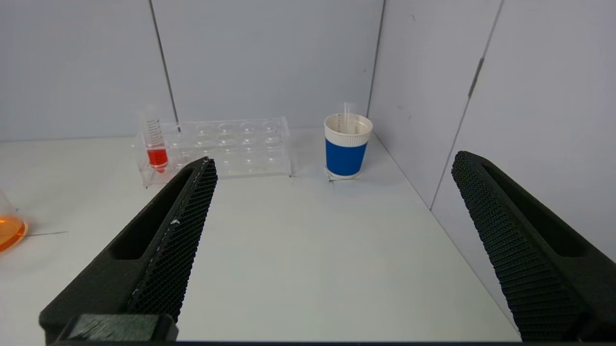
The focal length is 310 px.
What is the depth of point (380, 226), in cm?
44.1
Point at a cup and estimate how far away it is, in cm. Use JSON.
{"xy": [347, 125], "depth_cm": 52.0}
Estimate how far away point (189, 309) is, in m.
0.328
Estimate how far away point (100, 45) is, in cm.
52.1
